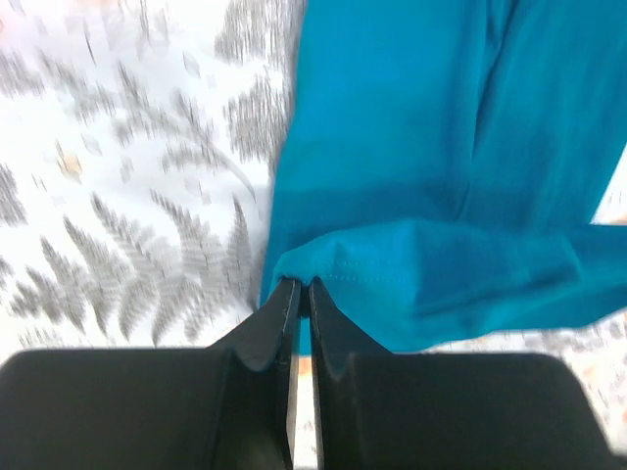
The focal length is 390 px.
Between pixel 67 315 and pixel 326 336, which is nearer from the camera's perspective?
pixel 326 336

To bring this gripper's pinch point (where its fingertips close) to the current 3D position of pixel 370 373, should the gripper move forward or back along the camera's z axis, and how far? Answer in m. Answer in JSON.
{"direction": "back", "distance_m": 0.111}

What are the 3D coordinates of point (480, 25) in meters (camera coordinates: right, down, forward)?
(0.086, -0.104, 0.186)

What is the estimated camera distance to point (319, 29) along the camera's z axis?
0.178 metres

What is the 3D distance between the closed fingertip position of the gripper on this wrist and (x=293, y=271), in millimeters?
29

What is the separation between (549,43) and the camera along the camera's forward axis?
199 mm

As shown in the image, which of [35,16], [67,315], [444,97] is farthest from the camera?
[67,315]

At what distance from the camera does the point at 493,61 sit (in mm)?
199

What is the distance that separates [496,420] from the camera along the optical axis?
0.030 meters

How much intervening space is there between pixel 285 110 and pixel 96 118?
91 millimetres

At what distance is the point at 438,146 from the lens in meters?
0.212

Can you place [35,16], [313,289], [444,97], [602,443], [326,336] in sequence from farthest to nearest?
[444,97]
[35,16]
[313,289]
[326,336]
[602,443]

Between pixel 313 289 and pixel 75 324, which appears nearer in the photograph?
pixel 313 289

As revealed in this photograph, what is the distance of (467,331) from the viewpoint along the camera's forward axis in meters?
0.234

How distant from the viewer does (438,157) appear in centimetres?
21.4

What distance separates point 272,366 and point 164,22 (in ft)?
0.542

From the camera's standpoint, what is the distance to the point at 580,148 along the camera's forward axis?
22.8 cm

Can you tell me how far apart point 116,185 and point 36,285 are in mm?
77

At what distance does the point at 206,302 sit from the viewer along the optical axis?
236 millimetres

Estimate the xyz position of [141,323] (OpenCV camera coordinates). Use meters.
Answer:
(-0.101, 0.052, 0.234)

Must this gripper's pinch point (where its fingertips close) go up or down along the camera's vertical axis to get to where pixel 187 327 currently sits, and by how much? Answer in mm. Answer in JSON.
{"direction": "down", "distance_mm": 38}

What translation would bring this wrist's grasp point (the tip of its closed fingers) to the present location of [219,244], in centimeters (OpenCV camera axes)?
(-4.8, -1.5, 7.1)

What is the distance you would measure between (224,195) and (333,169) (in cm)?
6.0

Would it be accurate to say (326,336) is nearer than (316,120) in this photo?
Yes

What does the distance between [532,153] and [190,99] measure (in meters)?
0.194

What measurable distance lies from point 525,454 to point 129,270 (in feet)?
0.730

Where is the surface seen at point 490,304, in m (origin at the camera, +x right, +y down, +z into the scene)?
(0.110, 0.039, 0.227)
